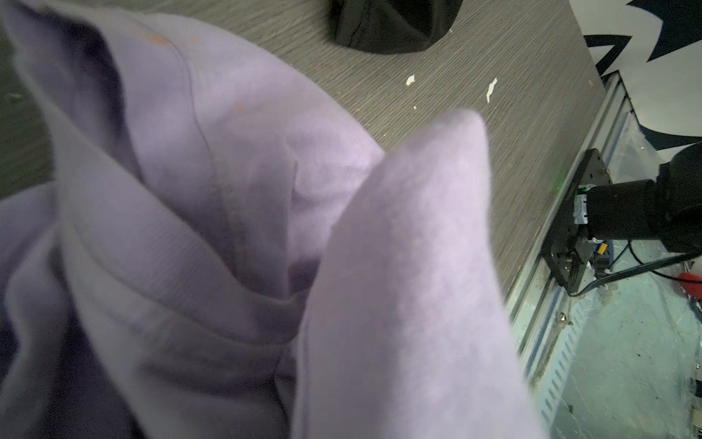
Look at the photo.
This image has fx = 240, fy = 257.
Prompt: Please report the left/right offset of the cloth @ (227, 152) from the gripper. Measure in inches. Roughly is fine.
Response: Left by 2 in

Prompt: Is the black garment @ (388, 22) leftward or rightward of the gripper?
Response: Right

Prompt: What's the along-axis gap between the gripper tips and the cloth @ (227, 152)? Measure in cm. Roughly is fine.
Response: Approximately 3 cm

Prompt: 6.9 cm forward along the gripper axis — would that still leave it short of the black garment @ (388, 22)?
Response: Yes

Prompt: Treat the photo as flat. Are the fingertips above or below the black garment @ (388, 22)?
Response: Below

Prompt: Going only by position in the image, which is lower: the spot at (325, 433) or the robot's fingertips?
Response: The spot at (325, 433)

